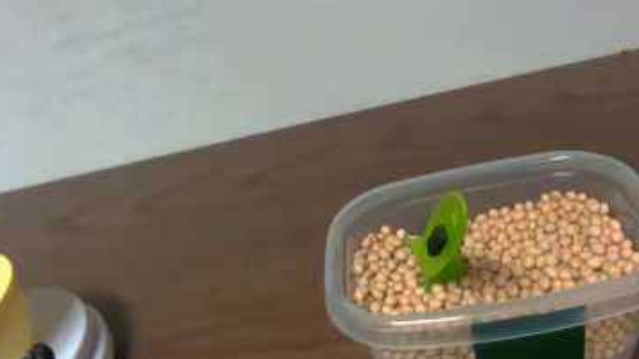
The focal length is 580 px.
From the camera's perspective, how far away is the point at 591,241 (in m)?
0.27

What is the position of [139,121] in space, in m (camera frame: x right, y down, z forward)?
(-0.189, -0.061, 0.629)

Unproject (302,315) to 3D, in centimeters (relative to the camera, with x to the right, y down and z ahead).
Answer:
(-1.0, 8.5, 36.3)

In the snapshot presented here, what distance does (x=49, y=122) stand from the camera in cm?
63.3

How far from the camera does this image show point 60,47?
1.941 feet

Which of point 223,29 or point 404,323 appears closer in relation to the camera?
point 404,323

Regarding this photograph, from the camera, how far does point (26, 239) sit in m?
0.57

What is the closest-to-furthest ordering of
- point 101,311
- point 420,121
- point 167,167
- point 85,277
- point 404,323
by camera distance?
point 404,323
point 101,311
point 85,277
point 420,121
point 167,167

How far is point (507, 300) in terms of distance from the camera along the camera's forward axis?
0.25 meters

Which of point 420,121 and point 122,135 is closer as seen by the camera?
point 420,121

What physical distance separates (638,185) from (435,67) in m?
0.34

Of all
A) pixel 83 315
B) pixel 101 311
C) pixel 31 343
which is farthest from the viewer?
pixel 101 311

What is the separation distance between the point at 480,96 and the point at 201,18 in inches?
11.00

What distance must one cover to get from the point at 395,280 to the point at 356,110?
1.156 ft

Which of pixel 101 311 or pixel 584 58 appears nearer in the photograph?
pixel 101 311

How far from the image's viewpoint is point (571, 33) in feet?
1.87

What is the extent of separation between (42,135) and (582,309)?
587 millimetres

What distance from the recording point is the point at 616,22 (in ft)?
1.84

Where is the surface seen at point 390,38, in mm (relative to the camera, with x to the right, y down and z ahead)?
(71, -139, 578)

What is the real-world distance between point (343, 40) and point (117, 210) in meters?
0.28

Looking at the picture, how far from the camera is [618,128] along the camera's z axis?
1.458 feet

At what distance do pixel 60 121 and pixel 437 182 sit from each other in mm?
464

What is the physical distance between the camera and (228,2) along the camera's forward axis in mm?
565
